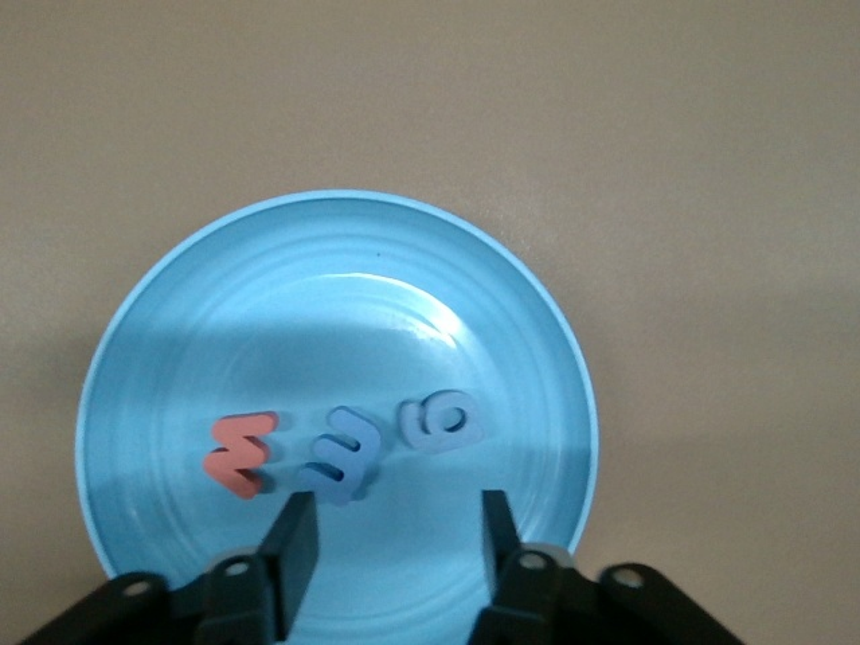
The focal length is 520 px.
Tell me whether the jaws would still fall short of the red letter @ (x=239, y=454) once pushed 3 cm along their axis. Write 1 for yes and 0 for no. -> 1
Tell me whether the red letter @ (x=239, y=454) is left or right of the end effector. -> left
